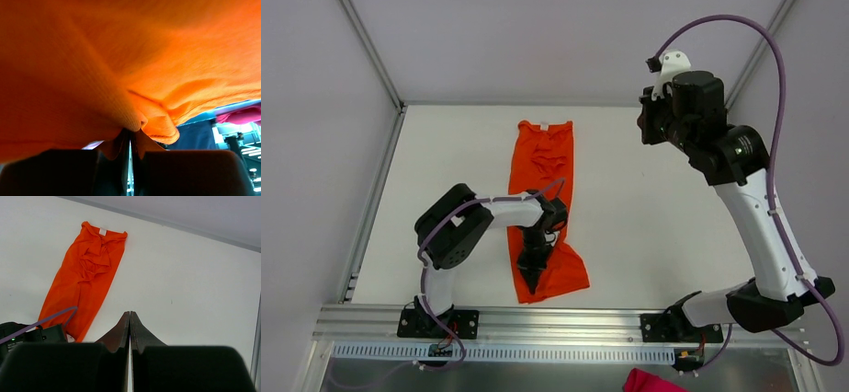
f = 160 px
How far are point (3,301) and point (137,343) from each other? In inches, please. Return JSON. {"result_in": 25.8}
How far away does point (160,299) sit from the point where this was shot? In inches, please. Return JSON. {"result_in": 23.5}
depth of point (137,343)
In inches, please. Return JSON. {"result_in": 3.0}
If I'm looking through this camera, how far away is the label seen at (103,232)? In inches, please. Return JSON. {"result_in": 25.5}
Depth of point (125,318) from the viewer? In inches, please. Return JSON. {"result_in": 4.9}
